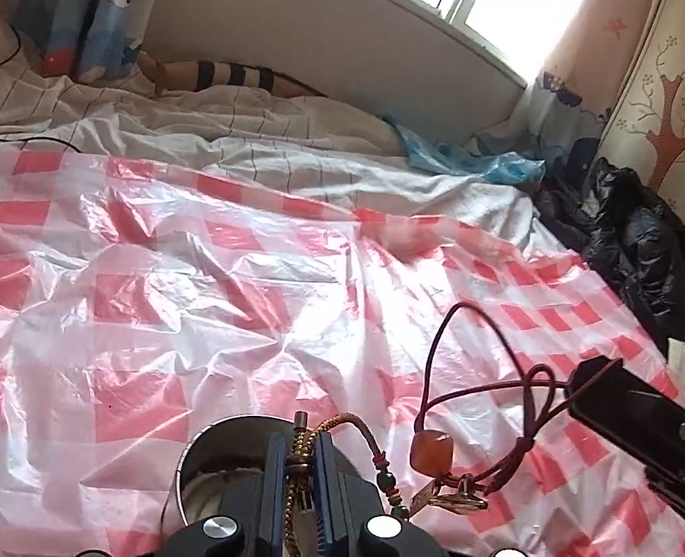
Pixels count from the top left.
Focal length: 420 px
* **the bed @ x=229, y=125 / the red-and-white checked plastic sheet @ x=60, y=307 distance:** 51.3 centimeters
* **point x=383, y=98 depth:** 107.9 centimeters
* **the red-and-white checked plastic sheet @ x=60, y=307 or the bed @ x=229, y=125 nearer camera:** the red-and-white checked plastic sheet
* **point x=446, y=208 distance from lens:** 77.5 centimeters
